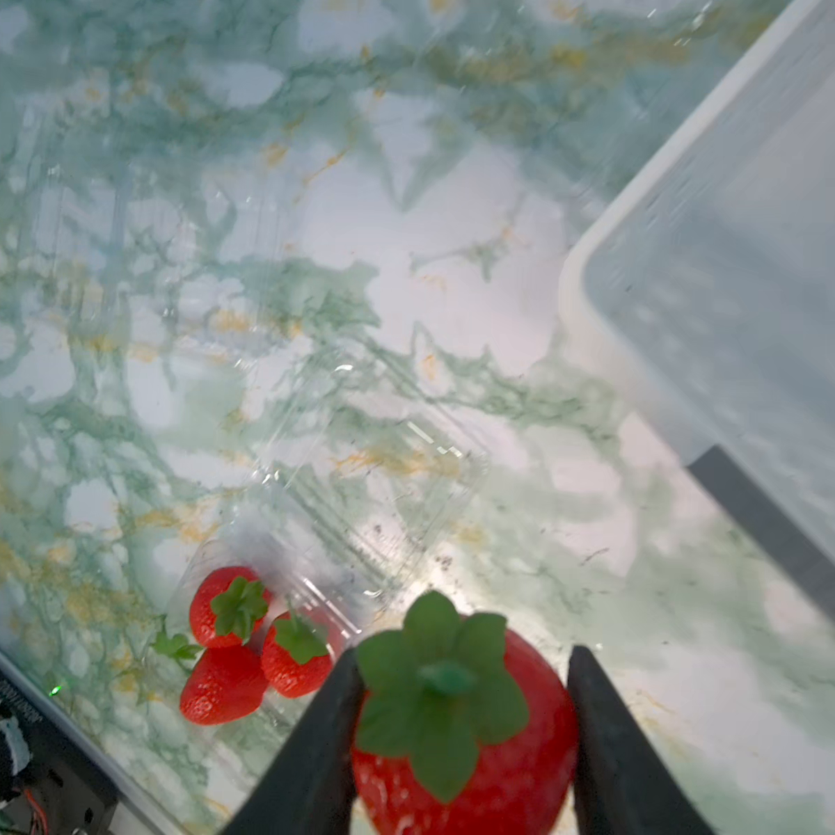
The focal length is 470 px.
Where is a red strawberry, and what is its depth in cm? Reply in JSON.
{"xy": [232, 598], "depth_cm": 24.7}
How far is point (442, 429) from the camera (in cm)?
23.6
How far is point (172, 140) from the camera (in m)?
0.280
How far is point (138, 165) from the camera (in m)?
0.288
